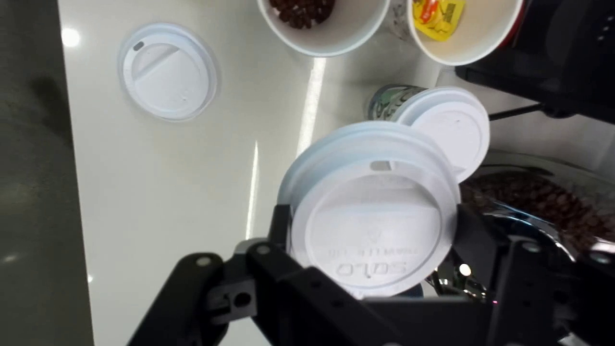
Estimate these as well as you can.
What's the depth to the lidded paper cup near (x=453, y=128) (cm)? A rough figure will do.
roughly 29 cm

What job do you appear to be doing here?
I seem to be handling a white plastic lid, probably to put it on a cup.

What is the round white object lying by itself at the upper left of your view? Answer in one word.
Lid

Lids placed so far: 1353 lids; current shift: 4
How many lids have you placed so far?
I have placed 1353 lids so far.

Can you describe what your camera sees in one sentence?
My black gripper is at a white lid marked SOLO above a pale, shiny surface, with another white lid lying flat, open containers along the top edge and dark brown beans or similar pieces to the right.

